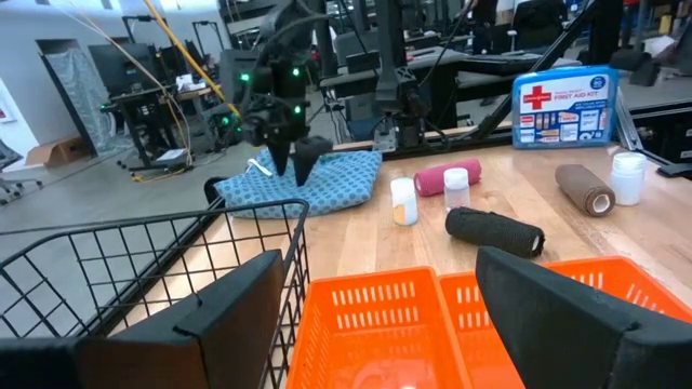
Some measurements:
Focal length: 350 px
Distance of the cloth at (325, 178) from the lens?
1: 0.607 meters
2: 0.230 meters
3: 0.986 meters
4: 0.374 meters
Answer:
1
Estimate the camera's range to pixel (216, 170).
1: 7.055 meters
2: 3.885 meters
Answer:
2
Compute the depth of pixel (64, 138) in camera coordinates.
1: 9.921 meters
2: 4.977 meters
Answer:
2
Depth to pixel (364, 148), please.
1: 0.817 meters
2: 1.594 meters
3: 3.113 meters
4: 6.076 meters
Answer:
1
Pixel (172, 349) or pixel (369, 298): which one is farther away from the camera?
1: pixel (369, 298)
2: pixel (172, 349)
Answer:
1
delta depth pixel (374, 213) vs pixel (325, 371)?
1: 0.507 meters
2: 0.247 meters
Answer:
2
